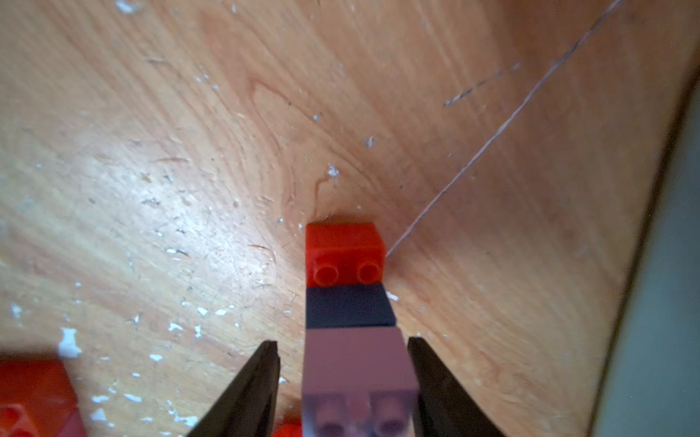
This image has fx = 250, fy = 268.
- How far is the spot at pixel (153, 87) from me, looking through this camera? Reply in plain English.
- Relative to the camera, the spot at pixel (153, 87) sits at a depth of 0.081 m.
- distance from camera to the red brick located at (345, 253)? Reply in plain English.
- In this image, the depth of the red brick located at (345, 253) is roughly 0.089 m.
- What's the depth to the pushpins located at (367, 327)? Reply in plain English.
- The camera can't see the pushpins from here.
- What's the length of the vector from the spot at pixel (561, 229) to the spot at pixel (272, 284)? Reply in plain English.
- The spot at pixel (561, 229) and the spot at pixel (272, 284) are 0.150 m apart.
